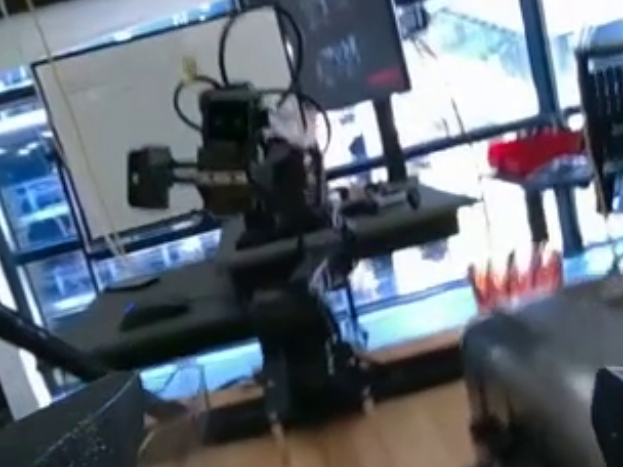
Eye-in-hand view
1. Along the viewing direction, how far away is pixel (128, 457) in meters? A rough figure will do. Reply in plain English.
That's 0.1 metres.
